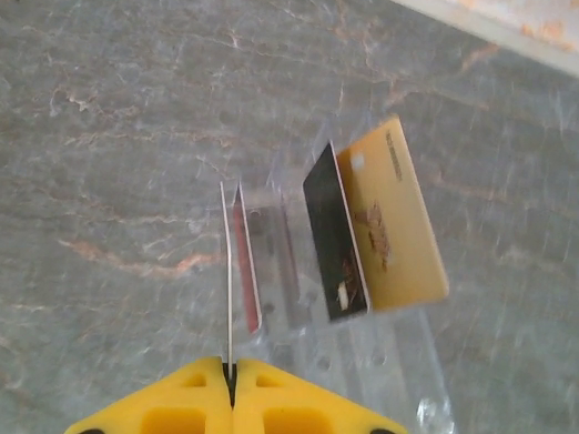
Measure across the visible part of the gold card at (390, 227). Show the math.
Real span ≈ 8.5 cm
Edges: (364, 136), (413, 303)
Span in pixels = sqrt((413 - 364)^2 + (303 - 136)^2) = 174 px
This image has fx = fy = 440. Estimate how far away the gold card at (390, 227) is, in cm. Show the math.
Distance = focal length * real span / span in pixels = 440 * 8.5 / 174 = 21.5 cm
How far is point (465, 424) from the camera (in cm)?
25.8
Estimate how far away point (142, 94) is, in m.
0.356
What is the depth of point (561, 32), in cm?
33.9
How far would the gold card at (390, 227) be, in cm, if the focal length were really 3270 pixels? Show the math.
Distance = focal length * real span / span in pixels = 3270 * 8.5 / 174 = 159.7 cm
